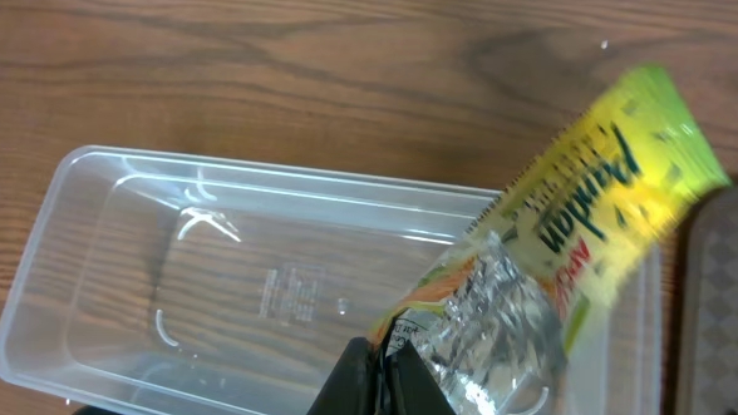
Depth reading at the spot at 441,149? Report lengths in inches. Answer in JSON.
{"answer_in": 12.1}
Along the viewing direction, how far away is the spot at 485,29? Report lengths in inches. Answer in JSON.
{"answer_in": 12.9}
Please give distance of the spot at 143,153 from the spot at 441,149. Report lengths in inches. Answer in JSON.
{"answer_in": 7.9}
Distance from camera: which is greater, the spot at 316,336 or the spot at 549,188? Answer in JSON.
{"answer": "spot at 316,336"}
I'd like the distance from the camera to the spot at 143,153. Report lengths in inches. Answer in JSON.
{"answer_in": 9.9}
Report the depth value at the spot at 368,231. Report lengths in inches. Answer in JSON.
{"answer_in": 11.3}
